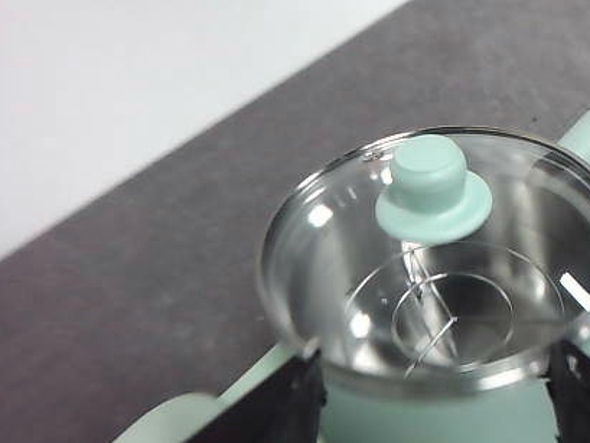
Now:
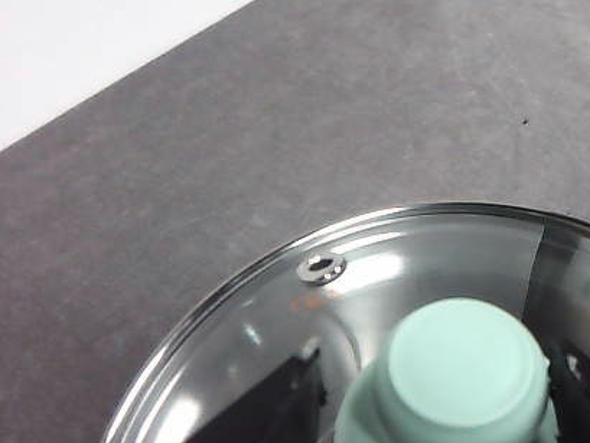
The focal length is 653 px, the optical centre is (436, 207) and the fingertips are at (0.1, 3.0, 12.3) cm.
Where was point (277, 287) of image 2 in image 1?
[353, 164]
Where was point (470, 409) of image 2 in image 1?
[428, 165]
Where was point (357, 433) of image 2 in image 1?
[386, 204]
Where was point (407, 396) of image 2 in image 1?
[401, 163]
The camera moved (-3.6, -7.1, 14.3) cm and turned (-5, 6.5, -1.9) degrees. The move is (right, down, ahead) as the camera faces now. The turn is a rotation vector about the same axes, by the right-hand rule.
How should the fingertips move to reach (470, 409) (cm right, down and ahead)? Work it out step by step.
Same point in image 1: (428, 165)
Lens distortion: small
With the camera's turn undone = (428, 165) rotated by (5, -6.5, 1.9) degrees = (355, 105)
Shift in y = 105 - 409 = -304 px
Pixels from centre = 105 - 207 = -102 px
Depth = (focal length × move down - pixels from centre × move ahead) / shift = (653 × (-7.1) - (-102) × 14.3) / (-304) = (-4636.3 - (-1458.6)) / (-304) = -3177.7 / (-304) = 10.5 cm
Right of the camera = (x - centre x) × depth / focal length = (470 - 436) × 10.5 / 653 = 0.5 cm
Down from the camera = (y - centre y) × depth / focal length = (409 - 207) × 10.5 / 653 = 3.2 cm
Offset = (right, down, depth) - fingertips = (0.5, 3.2, 10.5) - (0.1, 3.0, 12.3) = (0.4, 0.2, -1.8) cm
Is that point where the fingertips would close? yes
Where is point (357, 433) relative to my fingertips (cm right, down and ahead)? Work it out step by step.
Same point in image 1: (386, 204)
Lens distortion: small
With the camera's turn undone = (386, 204) rotated by (5, -6.5, 1.9) degrees = (311, 143)
Shift in y = 143 - 433 = -290 px
Pixels from centre = 143 - 207 = -64 px
Depth = (focal length × move down - pixels from centre × move ahead) / shift = (653 × (-7.1) - (-64) × 14.3) / (-290) = (-4636.3 - (-915.2)) / (-290) = -3721.1 / (-290) = 12.8 cm
Right of the camera = (x - centre x) × depth / focal length = (357 - 436) × 12.8 / 653 = -1.5 cm
Down from the camera = (y - centre y) × depth / focal length = (433 - 207) × 12.8 / 653 = 4.4 cm
Offset = (right, down, depth) - fingertips = (-1.5, 4.4, 12.8) - (0.1, 3.0, 12.3) = (-1.6, 1.4, 0.5) cm
Is that point where the fingertips would close? maybe
